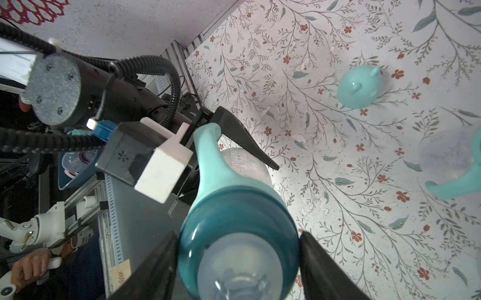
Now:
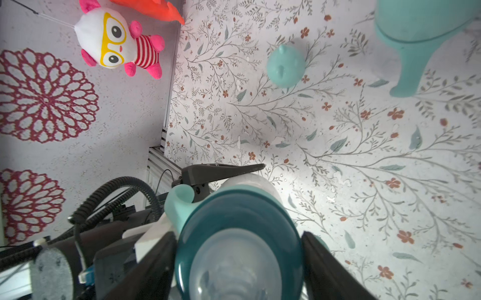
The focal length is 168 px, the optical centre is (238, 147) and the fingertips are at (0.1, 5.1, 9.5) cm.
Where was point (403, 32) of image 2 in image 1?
out of view
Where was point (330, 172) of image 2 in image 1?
[320, 194]
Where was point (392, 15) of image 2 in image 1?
out of view
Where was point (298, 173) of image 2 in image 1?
[295, 175]
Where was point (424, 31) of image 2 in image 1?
out of view
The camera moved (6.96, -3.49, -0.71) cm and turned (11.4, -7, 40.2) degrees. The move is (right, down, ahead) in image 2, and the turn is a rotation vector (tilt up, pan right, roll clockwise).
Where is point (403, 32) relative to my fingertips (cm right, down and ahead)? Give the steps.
In image 1: out of view, so can't triangulate
Depth by eye ≈ 13.6 cm
Right of the camera ≈ 13.4 cm
Down from the camera ≈ -8.7 cm
From the fingertips = (right, down, depth) - fingertips = (13.4, -8.7, 13.6) - (0.1, 5.1, 9.5) = (13.3, -13.8, 4.1) cm
If I closed now, would that point be between the fingertips? no
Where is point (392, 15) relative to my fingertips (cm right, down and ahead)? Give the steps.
In image 1: out of view, so can't triangulate
Depth by eye ≈ 13.3 cm
Right of the camera ≈ 12.2 cm
Down from the camera ≈ -9.7 cm
From the fingertips = (right, down, depth) - fingertips = (12.2, -9.7, 13.3) - (0.1, 5.1, 9.5) = (12.1, -14.8, 3.8) cm
If I closed now, would that point be between the fingertips? no
